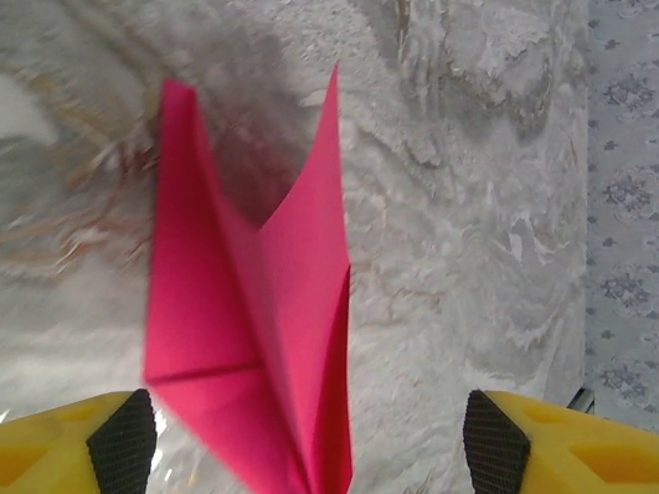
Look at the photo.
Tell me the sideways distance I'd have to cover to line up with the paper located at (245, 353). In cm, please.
2.3 left
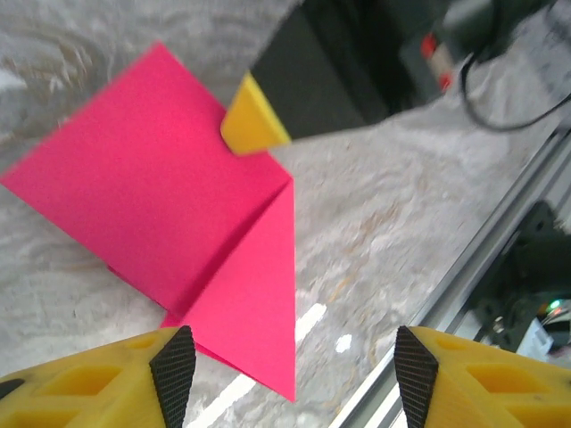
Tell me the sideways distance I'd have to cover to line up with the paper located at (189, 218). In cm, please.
5.2 left
